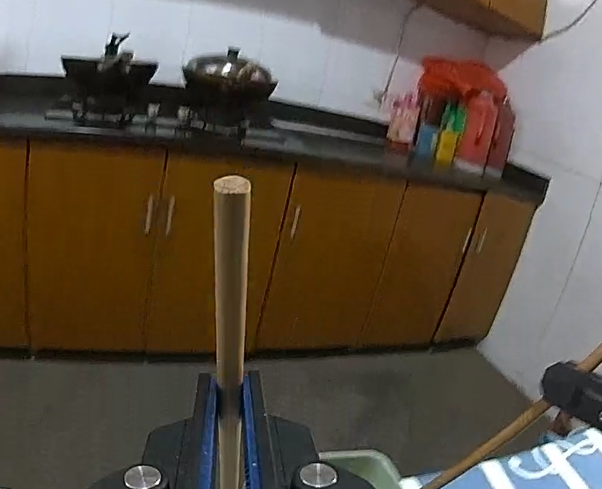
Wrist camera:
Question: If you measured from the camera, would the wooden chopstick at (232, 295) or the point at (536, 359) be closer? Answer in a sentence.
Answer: Pretty sure it's the wooden chopstick at (232, 295).

